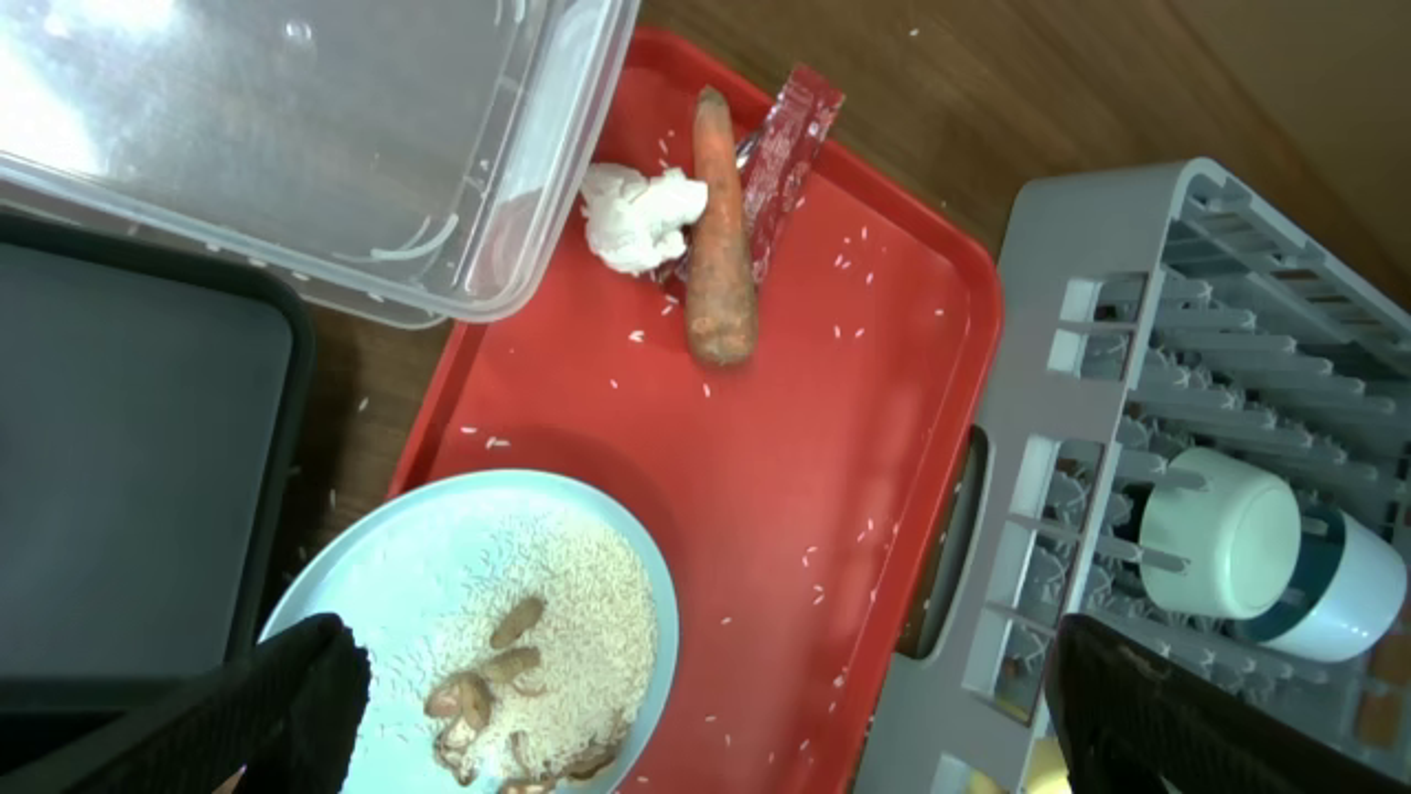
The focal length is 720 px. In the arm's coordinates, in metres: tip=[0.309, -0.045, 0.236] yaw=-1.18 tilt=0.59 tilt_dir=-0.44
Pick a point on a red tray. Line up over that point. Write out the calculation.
Red tray: pixel (772, 455)
Spot straight below the gripper: (455, 436)
Error right in the image ~ 0.165 m
Error up in the image ~ -0.018 m
Image right, in the arm's axes = (cos(yaw), sin(yaw)) = (cos(-1.18), sin(-1.18)) = (0.381, -0.925)
Image up, in the arm's axes = (-sin(yaw), cos(yaw)) = (0.925, 0.381)
Move = error right * image right + error up * image up = 0.165 * (0.381, -0.925) + (-0.018) * (0.925, 0.381) = (0.046, -0.159) m
Target = tip + move = (0.309, -0.045) + (0.046, -0.159) = (0.355, -0.204) m
Distance to move = sqrt(0.046**2 + (-0.159)**2) = 0.166 m
Lined up to begin with (within 0.02 m)? 0.166 >= 0.02, so no
